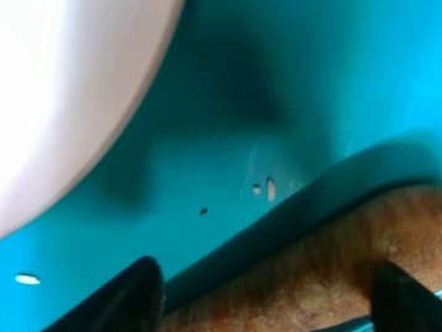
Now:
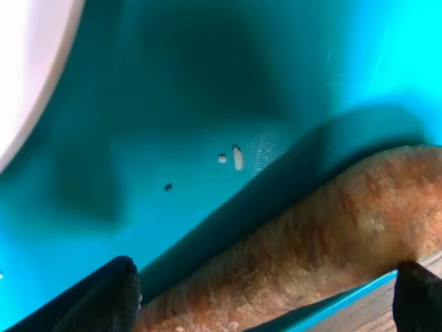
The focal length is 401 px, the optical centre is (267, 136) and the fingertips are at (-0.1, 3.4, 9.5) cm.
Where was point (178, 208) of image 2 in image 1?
[207, 227]
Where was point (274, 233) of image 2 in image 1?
[295, 249]
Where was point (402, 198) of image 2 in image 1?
[415, 224]
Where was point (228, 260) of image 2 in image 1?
[251, 273]
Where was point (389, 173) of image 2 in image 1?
[406, 203]
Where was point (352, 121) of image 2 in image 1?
[374, 159]
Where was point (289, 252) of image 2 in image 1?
[307, 267]
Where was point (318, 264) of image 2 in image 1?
[333, 281]
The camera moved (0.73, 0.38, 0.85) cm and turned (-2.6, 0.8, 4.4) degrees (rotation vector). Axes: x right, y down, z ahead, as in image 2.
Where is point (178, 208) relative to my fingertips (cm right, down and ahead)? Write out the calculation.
Same point in image 1: (207, 227)
Lens distortion: small
Corrected for the turn = (207, 227) rotated by (2.6, -0.8, -4.4) degrees = (208, 213)
Shift in x = 208 - 178 = 30 px
Pixels from centre = 208 - 267 = -59 px
Depth = (focal length * move right - pixels from centre * move ahead) / shift = (401 * 0.73 - (-59) * 0.85) / 30 = (292.73 - (-50.15)) / 30 = 342.88 / 30 = 11.4 cm
Right of the camera = (x - centre x) * depth / focal length = (178 - 267) * 11.4 / 401 = -2.5 cm
Down from the camera = (y - centre y) * depth / focal length = (208 - 136) * 11.4 / 401 = 2.0 cm
From the fingertips = (right, down, depth) - fingertips = (-2.5, 2.0, 11.4) - (-0.1, 3.4, 9.5) = (-2.4, -1.4, 1.9) cm
If I closed now, would that point be between the fingertips? no
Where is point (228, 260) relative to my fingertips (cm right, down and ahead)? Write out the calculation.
Same point in image 1: (251, 273)
Lens distortion: small
Corrected for the turn = (251, 273) rotated by (2.6, -0.8, -4.4) degrees = (255, 254)
Shift in x = 255 - 228 = 27 px
Pixels from centre = 255 - 267 = -12 px
Depth = (focal length * move right - pixels from centre * move ahead) / shift = (401 * 0.73 - (-12) * 0.85) / 27 = (292.73 - (-10.2)) / 27 = 302.93 / 27 = 11.2 cm
Right of the camera = (x - centre x) * depth / focal length = (228 - 267) * 11.2 / 401 = -1.1 cm
Down from the camera = (y - centre y) * depth / focal length = (260 - 136) * 11.2 / 401 = 3.5 cm
From the fingertips = (right, down, depth) - fingertips = (-1.1, 3.5, 11.2) - (-0.1, 3.4, 9.5) = (-1.0, 0.1, 1.7) cm
If I closed now, would that point be between the fingertips? maybe
